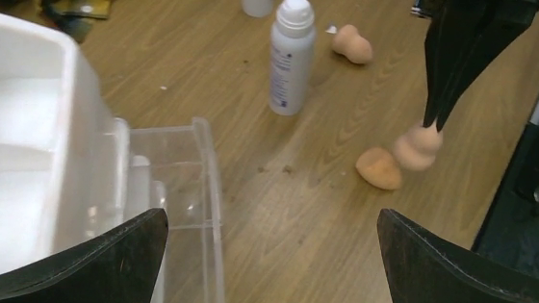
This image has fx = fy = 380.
(1) Suppose a calibration error shifted a marker from the peach egg-shaped sponge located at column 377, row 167 to the white bottle located at column 295, row 33. In which direction is the shift, right or left?
Solution: Left
(2) To reach the peach egg-shaped sponge from the image centre, should the gripper move away from or towards the image's right edge?
Solution: Towards
(3) Tearing strips off a print of this image starting at its bottom, which of the peach egg-shaped sponge or the white bottle located at column 295, row 33 is torn away first?
Solution: The peach egg-shaped sponge
